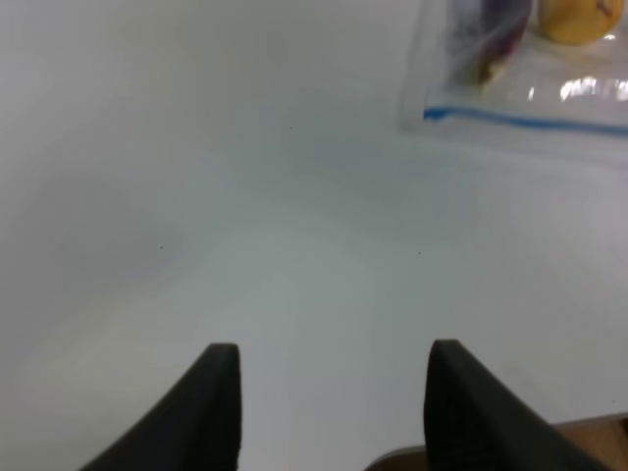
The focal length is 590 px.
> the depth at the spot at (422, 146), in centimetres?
44.2 centimetres
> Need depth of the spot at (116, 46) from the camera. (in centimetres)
48.0 centimetres
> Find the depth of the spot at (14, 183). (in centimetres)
39.5 centimetres
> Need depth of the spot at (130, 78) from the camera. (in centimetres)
45.9 centimetres
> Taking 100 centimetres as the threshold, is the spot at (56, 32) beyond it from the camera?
no
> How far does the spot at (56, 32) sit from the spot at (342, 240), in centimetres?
30.0 centimetres
